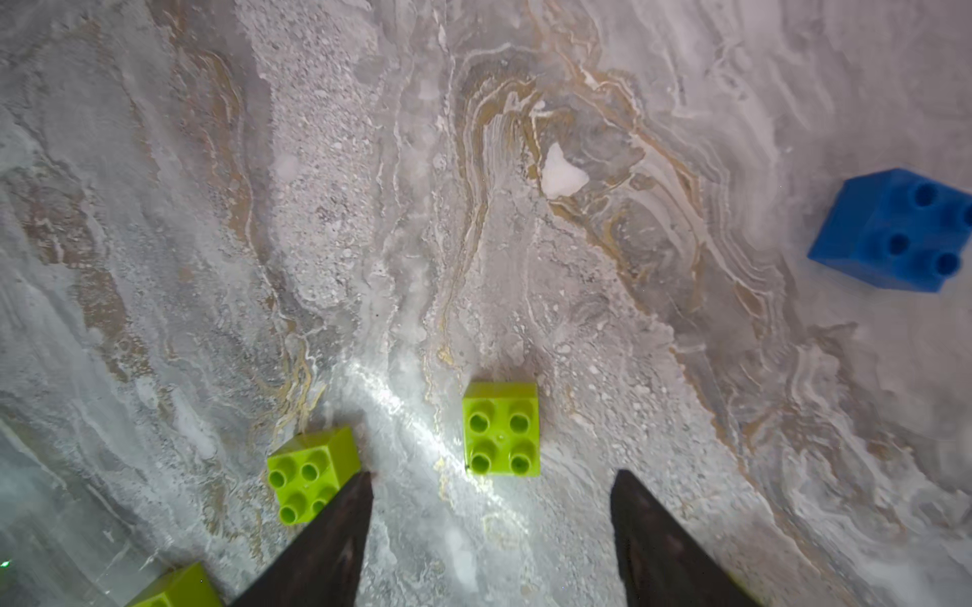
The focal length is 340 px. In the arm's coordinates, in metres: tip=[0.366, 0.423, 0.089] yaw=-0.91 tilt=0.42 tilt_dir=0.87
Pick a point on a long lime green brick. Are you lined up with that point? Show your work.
Long lime green brick: pixel (312, 466)
Where the gripper would land: (498, 422)
Offset right in the picture ≈ -0.084 m
Offset up in the picture ≈ -0.023 m
Picture right, in the arm's axes = (cos(yaw), sin(yaw)) = (cos(-0.91), sin(-0.91)) = (0.614, -0.790)
Picture up, in the arm's axes = (-sin(yaw), cos(yaw)) = (0.790, 0.614)
Move = offset right * picture right + offset up * picture up = -0.084 * (0.614, -0.790) + (-0.023) * (0.790, 0.614) = (-0.070, 0.052) m
Goal = tip + move = (0.366, 0.423) + (-0.070, 0.052) = (0.296, 0.475) m
Length of the move = sqrt((-0.070)^2 + 0.052^2) = 0.087 m
Lined up (within 0.02 m)? 0.087 >= 0.02, so no
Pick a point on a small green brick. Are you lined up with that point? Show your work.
Small green brick: pixel (184, 589)
Where the gripper would land: (498, 422)
Offset right in the picture ≈ -0.166 m
Offset up in the picture ≈ -0.098 m
Picture right, in the arm's axes = (cos(yaw), sin(yaw)) = (cos(-0.91), sin(-0.91)) = (0.614, -0.790)
Picture up, in the arm's axes = (-sin(yaw), cos(yaw)) = (0.790, 0.614)
Move = offset right * picture right + offset up * picture up = -0.166 * (0.614, -0.790) + (-0.098) * (0.790, 0.614) = (-0.179, 0.071) m
Goal = tip + move = (0.366, 0.423) + (-0.179, 0.071) = (0.187, 0.494) m
Length of the move = sqrt((-0.179)^2 + 0.071^2) = 0.193 m
Lined up (within 0.02 m)? 0.193 >= 0.02, so no
